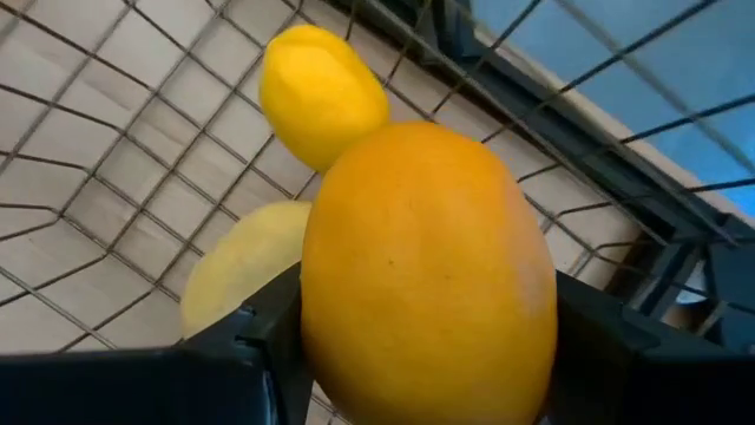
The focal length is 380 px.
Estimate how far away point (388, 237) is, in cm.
7.1
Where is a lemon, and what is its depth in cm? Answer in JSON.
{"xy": [257, 249], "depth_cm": 14.3}
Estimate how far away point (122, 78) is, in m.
0.19
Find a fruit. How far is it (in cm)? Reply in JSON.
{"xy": [428, 275], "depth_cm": 6.8}
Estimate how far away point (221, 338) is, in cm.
6.3
